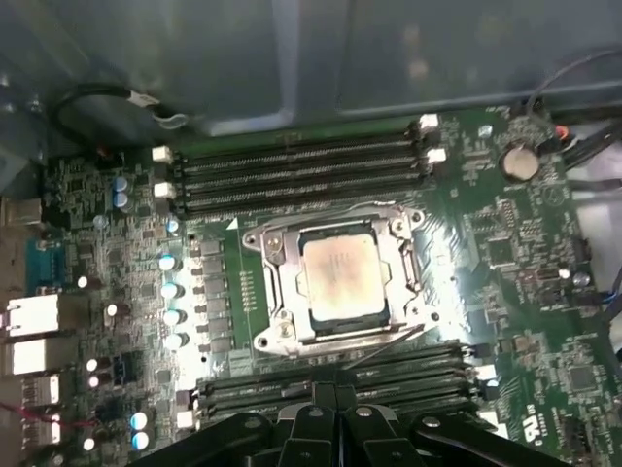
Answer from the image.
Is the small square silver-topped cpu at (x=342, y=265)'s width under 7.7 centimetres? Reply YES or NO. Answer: YES.
